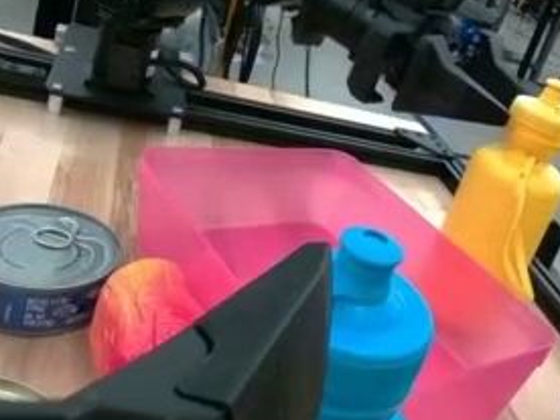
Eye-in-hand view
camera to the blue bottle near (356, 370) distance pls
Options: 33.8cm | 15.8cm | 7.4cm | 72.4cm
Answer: 15.8cm
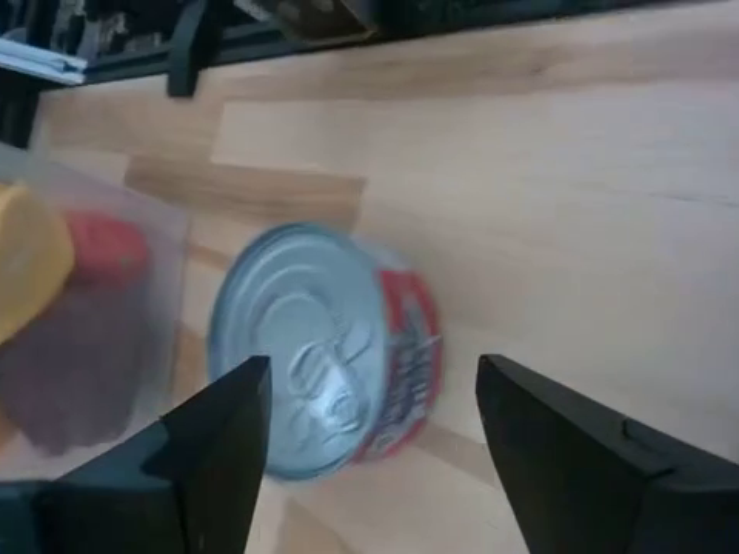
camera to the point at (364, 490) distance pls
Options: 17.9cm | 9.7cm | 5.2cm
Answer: 17.9cm
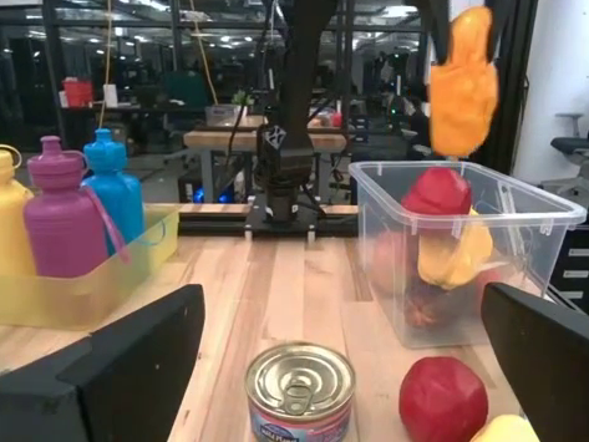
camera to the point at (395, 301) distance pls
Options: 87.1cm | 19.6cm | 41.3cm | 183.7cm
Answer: 41.3cm
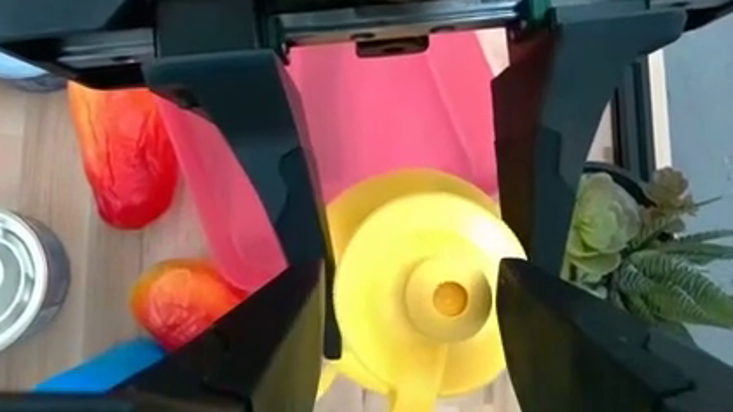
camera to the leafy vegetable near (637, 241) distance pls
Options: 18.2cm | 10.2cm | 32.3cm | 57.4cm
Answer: 32.3cm
